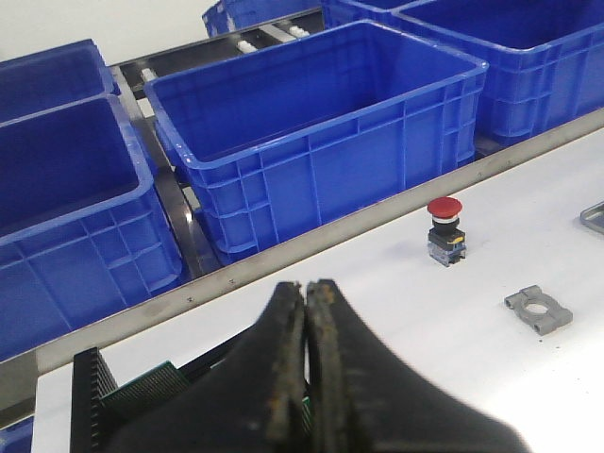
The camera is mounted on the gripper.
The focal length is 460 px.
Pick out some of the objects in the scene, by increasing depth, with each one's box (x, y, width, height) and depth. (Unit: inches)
- gray metal part: [505, 285, 68, 51]; 17.8 in
- blue plastic crate: [0, 95, 182, 266]; 19.4 in
- blue plastic crate: [145, 22, 342, 240]; 21.1 in
- blue plastic crate: [396, 0, 208, 145]; 26.3 in
- blue plastic crate: [0, 40, 118, 83]; 37.8 in

